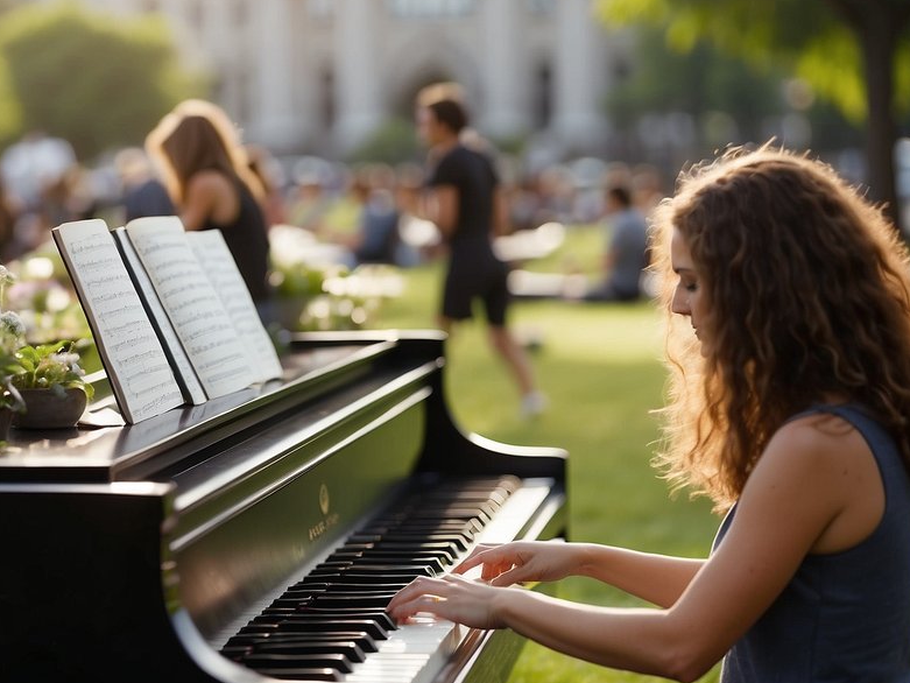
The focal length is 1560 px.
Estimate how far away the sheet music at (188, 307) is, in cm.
341.3
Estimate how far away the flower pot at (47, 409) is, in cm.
298.2
